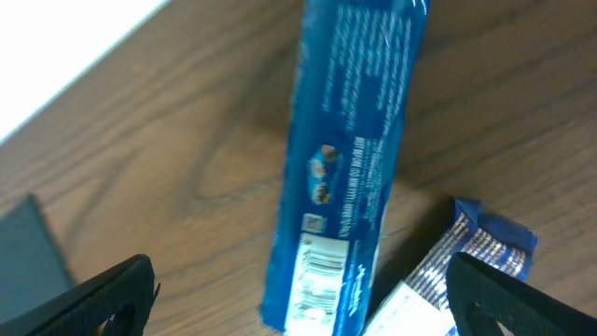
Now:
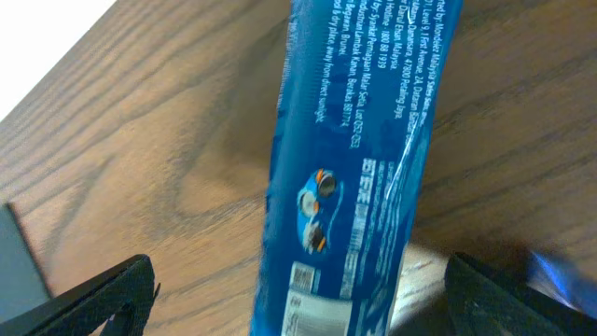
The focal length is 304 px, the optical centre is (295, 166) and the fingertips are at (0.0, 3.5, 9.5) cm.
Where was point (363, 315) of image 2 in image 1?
[356, 251]
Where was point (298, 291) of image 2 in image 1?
[309, 234]
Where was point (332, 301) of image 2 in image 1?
[334, 240]
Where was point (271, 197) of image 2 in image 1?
[288, 168]
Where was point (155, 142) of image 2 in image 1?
[180, 136]
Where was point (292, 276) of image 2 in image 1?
[304, 223]
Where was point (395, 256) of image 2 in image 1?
[380, 206]
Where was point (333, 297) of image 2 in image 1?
[335, 237]
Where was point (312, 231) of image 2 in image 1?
[320, 188]
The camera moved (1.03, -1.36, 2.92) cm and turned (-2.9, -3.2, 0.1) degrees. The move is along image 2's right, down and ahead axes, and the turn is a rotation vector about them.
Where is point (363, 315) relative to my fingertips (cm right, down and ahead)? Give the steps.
In image 1: (356, 251)
Lens distortion: small
With the camera's turn undone = (356, 251) rotated by (2.9, 3.2, -0.1) degrees = (373, 235)
Disparity in y = 235 - 315 = -80 px
Pixels from centre = 235 - 166 = 69 px
Depth = (focal length * move down - pixels from centre * move ahead) / disparity = (304 * (-1.36) - 69 * 2.92) / (-80) = (-413.44 - 201.48) / (-80) = -614.92 / (-80) = 7.7 cm
Right of the camera = (x - centre x) * depth / focal length = (363 - 295) * 7.7 / 304 = 1.7 cm
Down from the camera = (y - centre y) * depth / focal length = (315 - 166) * 7.7 / 304 = 3.8 cm
Offset = (right, down, depth) - fingertips = (1.7, 3.8, 7.7) - (0.0, 3.5, 9.5) = (1.7, 0.3, -1.8) cm
Between the fingers? yes
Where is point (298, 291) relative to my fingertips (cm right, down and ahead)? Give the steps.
In image 1: (309, 234)
Lens distortion: small
With the camera's turn undone = (309, 234) rotated by (2.9, 3.2, -0.1) degrees = (326, 218)
Disparity in y = 218 - 291 = -73 px
Pixels from centre = 218 - 166 = 52 px
Depth = (focal length * move down - pixels from centre * move ahead) / disparity = (304 * (-1.36) - 52 * 2.92) / (-73) = (-413.44 - 151.84) / (-73) = -565.28 / (-73) = 7.7 cm
Right of the camera = (x - centre x) * depth / focal length = (298 - 295) * 7.7 / 304 = 0.1 cm
Down from the camera = (y - centre y) * depth / focal length = (291 - 166) * 7.7 / 304 = 3.2 cm
Offset = (right, down, depth) - fingertips = (0.1, 3.2, 7.7) - (0.0, 3.5, 9.5) = (0.1, -0.3, -1.8) cm
Between the fingers? yes
